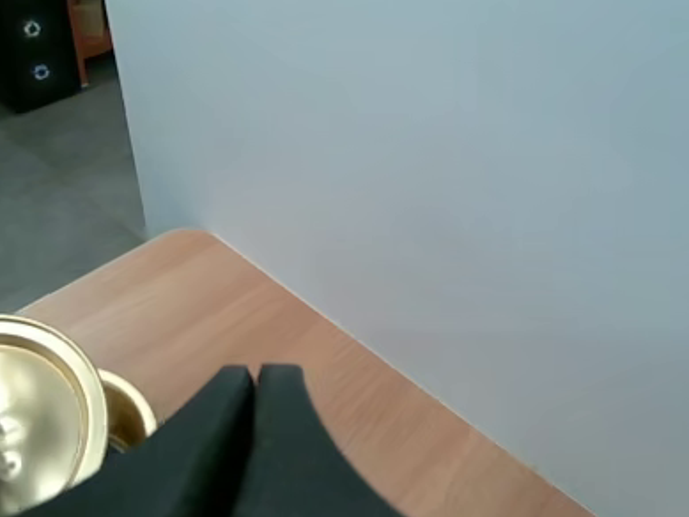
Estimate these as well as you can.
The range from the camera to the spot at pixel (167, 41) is 69 cm.
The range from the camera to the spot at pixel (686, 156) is 38 cm.
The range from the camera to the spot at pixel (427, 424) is 65 cm.
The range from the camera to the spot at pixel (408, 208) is 56 cm.
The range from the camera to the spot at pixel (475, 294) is 56 cm.
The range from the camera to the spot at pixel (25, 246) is 177 cm.
